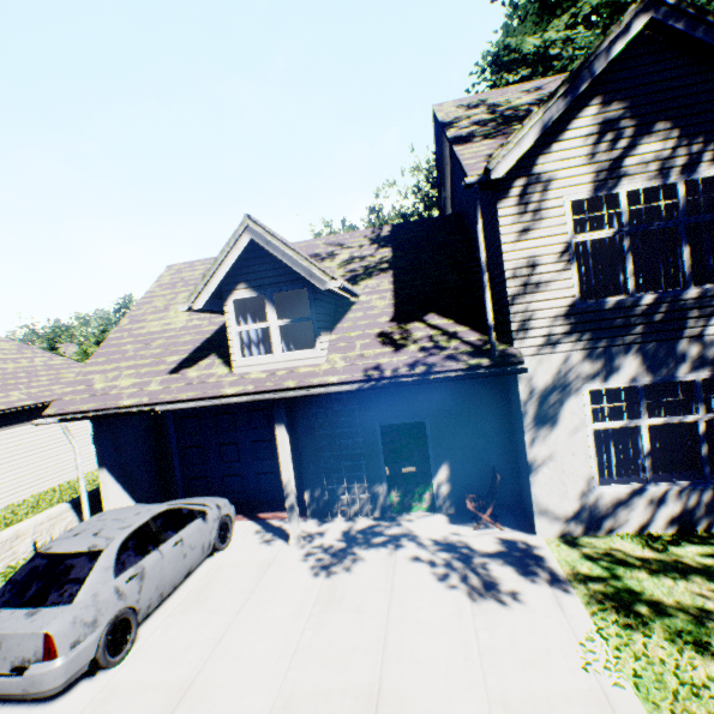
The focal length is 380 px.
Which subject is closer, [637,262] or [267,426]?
[637,262]

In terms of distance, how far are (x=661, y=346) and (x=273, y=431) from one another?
9.18 m

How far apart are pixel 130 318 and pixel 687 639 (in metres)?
13.7

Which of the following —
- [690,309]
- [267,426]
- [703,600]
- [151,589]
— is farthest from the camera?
[267,426]

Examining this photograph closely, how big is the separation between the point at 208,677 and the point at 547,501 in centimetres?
626

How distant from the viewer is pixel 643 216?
6860 millimetres

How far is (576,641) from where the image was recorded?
500cm

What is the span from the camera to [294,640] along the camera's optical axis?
5639mm

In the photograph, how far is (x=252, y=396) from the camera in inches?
319

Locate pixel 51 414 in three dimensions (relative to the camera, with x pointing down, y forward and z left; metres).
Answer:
(1.33, 8.89, 7.09)

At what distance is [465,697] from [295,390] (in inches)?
211

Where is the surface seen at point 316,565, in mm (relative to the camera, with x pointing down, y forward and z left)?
(4031, 7475, 795)

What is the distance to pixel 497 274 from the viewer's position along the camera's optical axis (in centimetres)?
798

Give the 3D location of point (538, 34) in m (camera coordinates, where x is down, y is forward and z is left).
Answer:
(-23.37, 27.50, -13.09)

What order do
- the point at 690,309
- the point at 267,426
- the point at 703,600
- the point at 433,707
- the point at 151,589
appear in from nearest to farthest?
the point at 433,707, the point at 703,600, the point at 151,589, the point at 690,309, the point at 267,426

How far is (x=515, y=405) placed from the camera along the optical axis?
25.8 ft

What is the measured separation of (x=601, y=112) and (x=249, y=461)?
1143 cm

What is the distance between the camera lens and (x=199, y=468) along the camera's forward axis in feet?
37.5

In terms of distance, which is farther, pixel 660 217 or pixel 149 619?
pixel 660 217

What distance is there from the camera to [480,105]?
11.0 meters

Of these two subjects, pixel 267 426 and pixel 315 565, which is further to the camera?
pixel 267 426

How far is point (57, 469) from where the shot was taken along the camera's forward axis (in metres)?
15.6

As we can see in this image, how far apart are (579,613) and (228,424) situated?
9108mm
